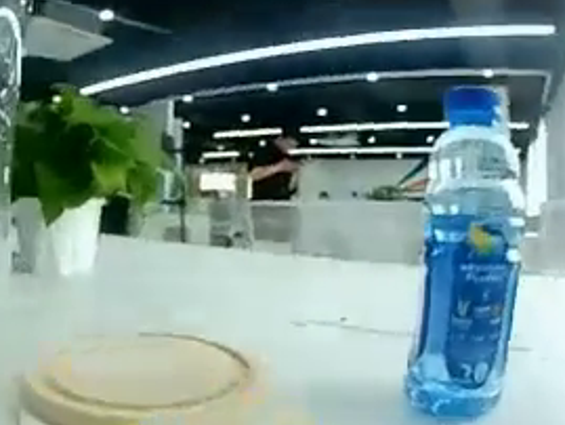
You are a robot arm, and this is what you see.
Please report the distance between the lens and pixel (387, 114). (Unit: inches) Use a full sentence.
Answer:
Measured from the camera, pixel (387, 114) is 206 in away.
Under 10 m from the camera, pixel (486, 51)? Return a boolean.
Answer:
True
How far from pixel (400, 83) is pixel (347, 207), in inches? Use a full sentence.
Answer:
Between pixel (347, 207) and pixel (400, 83), the distance is 170 in.
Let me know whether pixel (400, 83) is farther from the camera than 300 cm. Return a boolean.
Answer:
True
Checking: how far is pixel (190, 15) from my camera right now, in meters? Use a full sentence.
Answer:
The distance between the lens and pixel (190, 15) is 3.68 m.
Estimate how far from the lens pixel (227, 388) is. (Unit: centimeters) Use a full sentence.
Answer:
From where the picture was taken, pixel (227, 388) is about 26 cm away.
